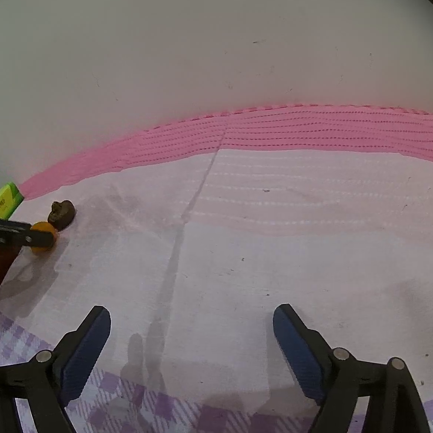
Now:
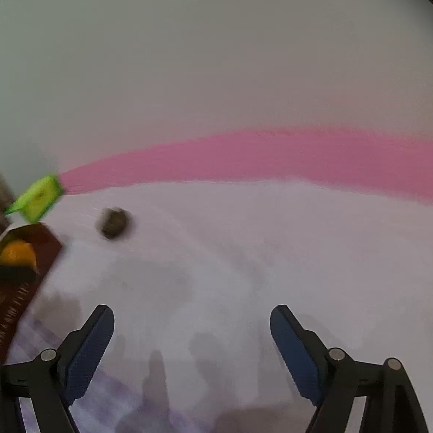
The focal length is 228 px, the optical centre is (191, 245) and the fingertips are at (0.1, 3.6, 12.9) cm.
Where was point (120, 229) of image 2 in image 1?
[69, 221]
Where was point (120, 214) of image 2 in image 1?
[64, 204]
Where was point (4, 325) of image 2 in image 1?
out of view
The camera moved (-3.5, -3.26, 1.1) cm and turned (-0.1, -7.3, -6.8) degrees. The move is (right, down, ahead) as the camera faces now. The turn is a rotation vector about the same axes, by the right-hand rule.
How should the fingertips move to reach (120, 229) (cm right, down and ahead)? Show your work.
In image 1: (69, 221)
Lens distortion: too large to triangulate
Depth by eye ≈ 25.8 cm
Right of the camera ≈ -8.4 cm
Down from the camera ≈ -1.9 cm
From the fingertips = (right, down, depth) - fingertips = (-8.4, -1.9, 25.8) - (0.1, 3.6, 12.9) = (-8.5, -5.5, 12.9) cm
Would the fingertips close on that exact spot? no
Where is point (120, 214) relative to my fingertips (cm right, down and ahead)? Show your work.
In image 1: (64, 204)
Lens distortion: too large to triangulate
Depth by eye ≈ 26.5 cm
Right of the camera ≈ -8.7 cm
Down from the camera ≈ -3.8 cm
From the fingertips = (right, down, depth) - fingertips = (-8.7, -3.8, 26.5) - (0.1, 3.6, 12.9) = (-8.8, -7.4, 13.6) cm
Would the fingertips close on that exact spot? no
